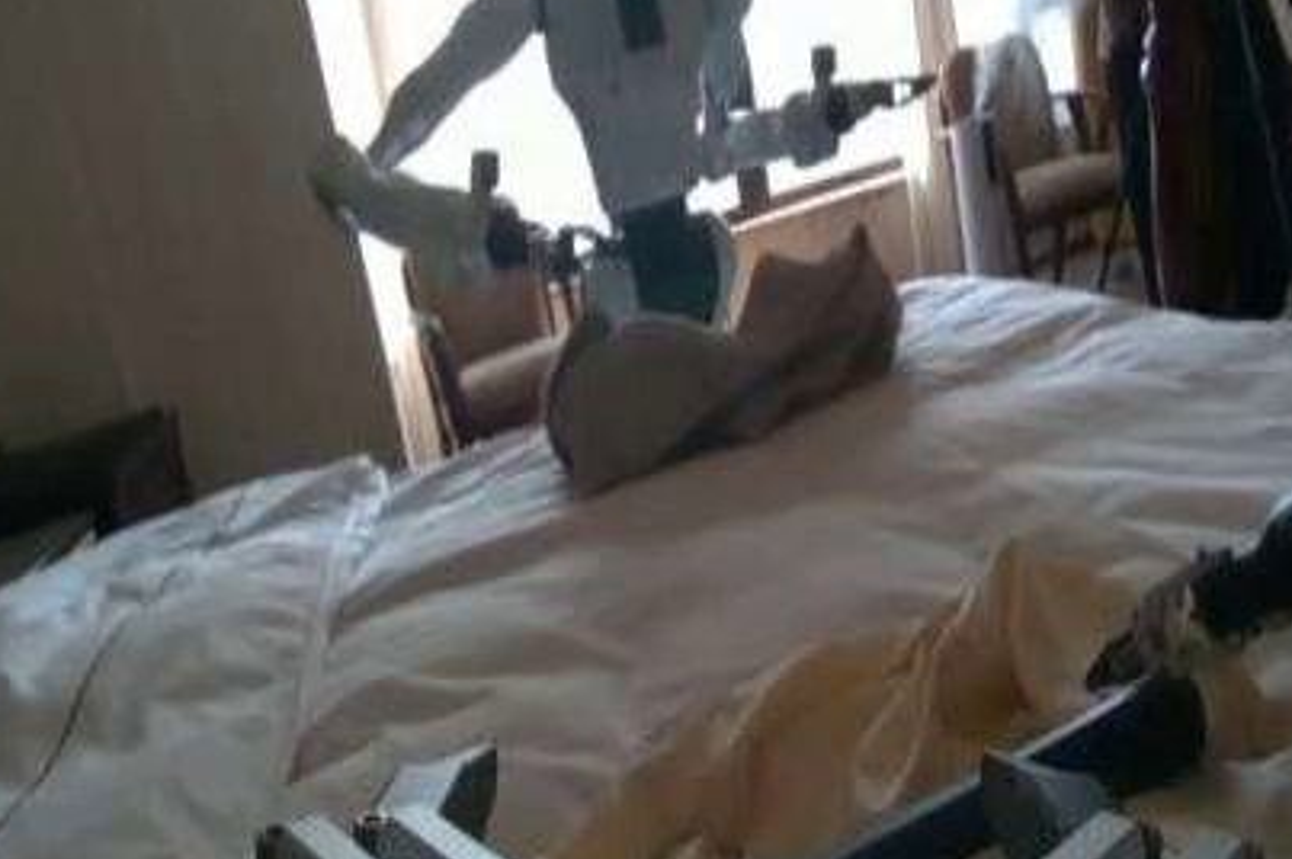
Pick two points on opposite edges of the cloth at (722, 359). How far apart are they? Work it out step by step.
Physical span ≈ 48.8 cm
Edge pixels: (546, 417), (900, 302)
Apparent span = sqrt((900 - 546)^2 + (417 - 302)^2) = 372 px
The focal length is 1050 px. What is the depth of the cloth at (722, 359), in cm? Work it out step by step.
Distance = focal length * physical span / apparent span = 1050 * 48.8 / 372 = 137.7 cm
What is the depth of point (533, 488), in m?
1.343
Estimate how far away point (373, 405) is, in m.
3.322
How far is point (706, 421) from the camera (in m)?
1.298
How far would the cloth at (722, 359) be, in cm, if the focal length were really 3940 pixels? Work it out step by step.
Distance = focal length * physical span / apparent span = 3940 * 48.8 / 372 = 516.9 cm
